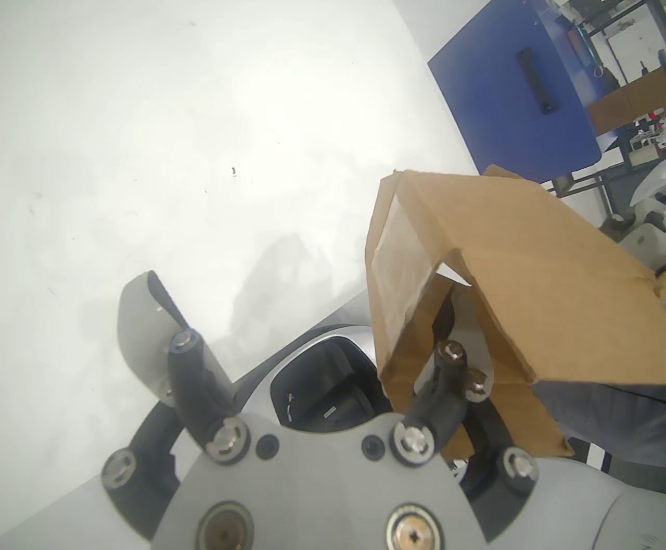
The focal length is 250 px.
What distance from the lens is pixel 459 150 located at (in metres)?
0.53

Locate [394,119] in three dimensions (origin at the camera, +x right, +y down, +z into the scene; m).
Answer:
(0.129, -0.282, 0.444)

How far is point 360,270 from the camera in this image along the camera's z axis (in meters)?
0.36

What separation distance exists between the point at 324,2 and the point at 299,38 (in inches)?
5.06

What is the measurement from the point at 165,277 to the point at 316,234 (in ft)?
0.60

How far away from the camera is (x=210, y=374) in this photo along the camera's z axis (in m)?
0.08

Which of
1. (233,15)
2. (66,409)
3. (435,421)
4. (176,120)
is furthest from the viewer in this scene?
(233,15)

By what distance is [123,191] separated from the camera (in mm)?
239

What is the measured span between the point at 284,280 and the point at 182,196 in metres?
0.14

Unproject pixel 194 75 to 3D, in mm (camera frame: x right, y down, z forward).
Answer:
(-157, -243, 288)

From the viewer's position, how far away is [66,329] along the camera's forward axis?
0.671 ft

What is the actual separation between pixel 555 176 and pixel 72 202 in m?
0.81

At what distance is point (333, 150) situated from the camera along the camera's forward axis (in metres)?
0.37

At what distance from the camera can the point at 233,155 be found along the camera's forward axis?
0.976 feet

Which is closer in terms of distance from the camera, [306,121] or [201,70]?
[201,70]

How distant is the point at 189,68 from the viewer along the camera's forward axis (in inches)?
11.27

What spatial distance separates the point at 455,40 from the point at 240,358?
2.605 ft

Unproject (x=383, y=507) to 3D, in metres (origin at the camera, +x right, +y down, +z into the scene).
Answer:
(0.013, 0.050, 0.051)

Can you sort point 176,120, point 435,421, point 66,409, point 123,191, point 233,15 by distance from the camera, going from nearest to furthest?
point 435,421, point 66,409, point 123,191, point 176,120, point 233,15

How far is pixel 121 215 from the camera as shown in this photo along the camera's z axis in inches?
9.30

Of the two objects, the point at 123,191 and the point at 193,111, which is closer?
the point at 123,191

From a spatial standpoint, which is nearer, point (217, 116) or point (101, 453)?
point (101, 453)
